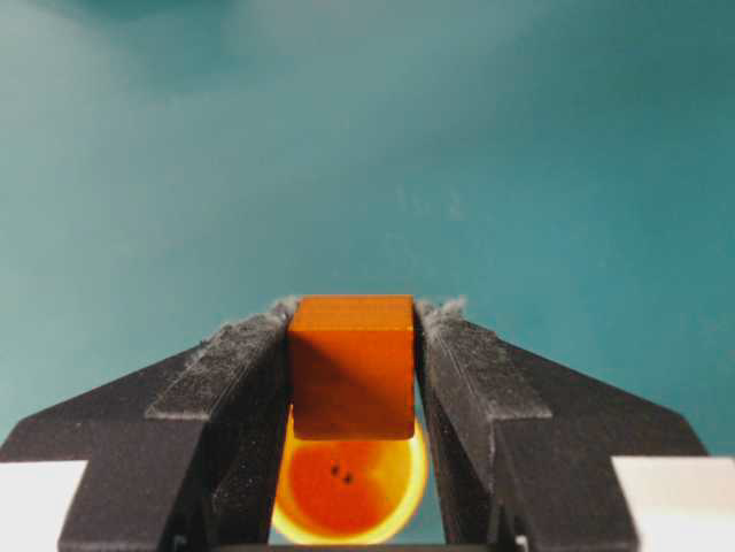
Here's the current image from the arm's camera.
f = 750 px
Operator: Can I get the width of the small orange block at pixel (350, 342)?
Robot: About 2.4 cm.
